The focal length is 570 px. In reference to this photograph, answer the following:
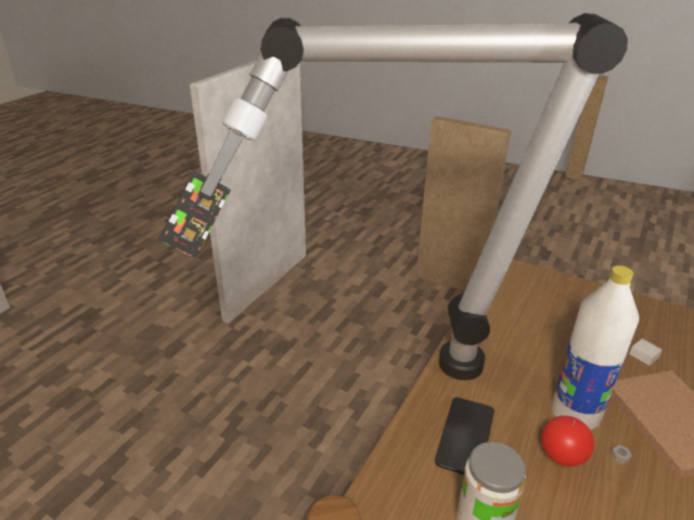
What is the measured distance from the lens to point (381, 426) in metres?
1.87

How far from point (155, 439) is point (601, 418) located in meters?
1.36

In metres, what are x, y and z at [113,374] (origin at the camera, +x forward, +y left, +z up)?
(2.057, 0.841, -0.412)

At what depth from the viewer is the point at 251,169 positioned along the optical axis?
214.7 cm

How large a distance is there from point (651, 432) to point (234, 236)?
157.2 cm

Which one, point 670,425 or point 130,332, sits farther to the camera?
point 130,332

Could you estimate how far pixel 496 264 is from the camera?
0.98 meters

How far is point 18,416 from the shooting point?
188.9 centimetres

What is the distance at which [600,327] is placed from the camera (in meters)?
0.90

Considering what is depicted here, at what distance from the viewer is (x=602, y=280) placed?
2593mm

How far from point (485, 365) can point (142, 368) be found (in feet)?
4.58

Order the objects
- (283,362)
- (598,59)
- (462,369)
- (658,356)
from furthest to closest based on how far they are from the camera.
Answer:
(283,362), (658,356), (462,369), (598,59)

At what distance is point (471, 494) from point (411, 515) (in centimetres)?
13.5

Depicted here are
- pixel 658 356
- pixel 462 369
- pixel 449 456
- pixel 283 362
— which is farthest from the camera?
pixel 283 362

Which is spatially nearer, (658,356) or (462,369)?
(462,369)

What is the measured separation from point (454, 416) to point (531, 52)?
61.8 centimetres

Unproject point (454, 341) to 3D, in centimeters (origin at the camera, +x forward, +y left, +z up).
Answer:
(109.4, -20.6, -15.7)

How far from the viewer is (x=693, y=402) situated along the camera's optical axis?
1041 mm

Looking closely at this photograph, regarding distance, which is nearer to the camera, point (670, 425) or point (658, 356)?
point (670, 425)

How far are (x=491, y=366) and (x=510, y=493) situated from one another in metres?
0.41

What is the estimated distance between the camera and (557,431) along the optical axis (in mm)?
923

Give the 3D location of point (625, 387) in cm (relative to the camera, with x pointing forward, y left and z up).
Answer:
(107.1, -52.1, -23.9)

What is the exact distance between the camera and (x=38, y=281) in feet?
8.31
